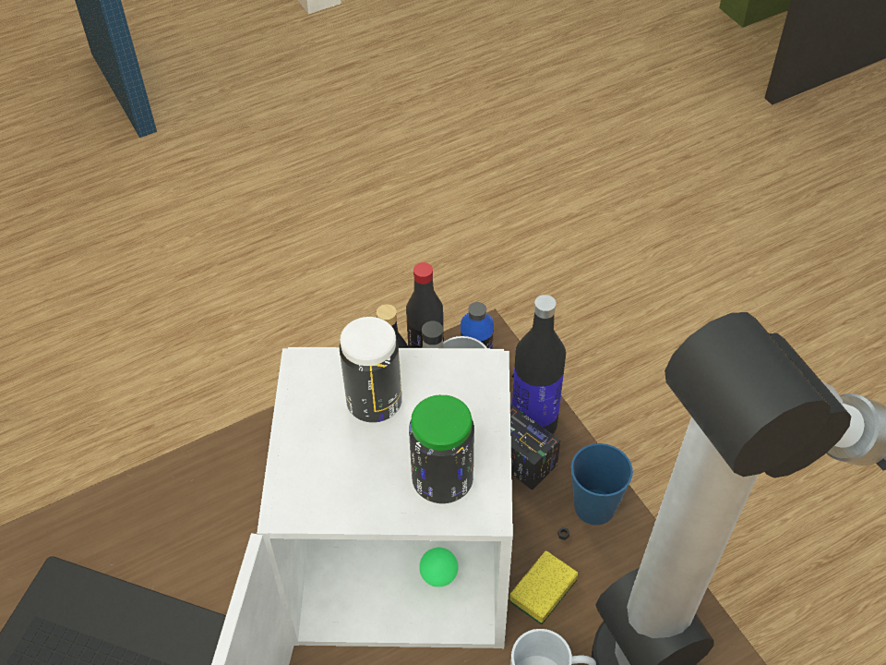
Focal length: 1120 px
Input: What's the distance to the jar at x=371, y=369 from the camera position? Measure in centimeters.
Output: 134 cm
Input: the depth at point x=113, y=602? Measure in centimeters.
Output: 163 cm
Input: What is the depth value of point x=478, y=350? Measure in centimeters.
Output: 151 cm
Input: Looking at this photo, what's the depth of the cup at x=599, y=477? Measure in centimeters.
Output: 172 cm
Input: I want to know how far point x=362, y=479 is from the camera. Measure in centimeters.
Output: 138 cm
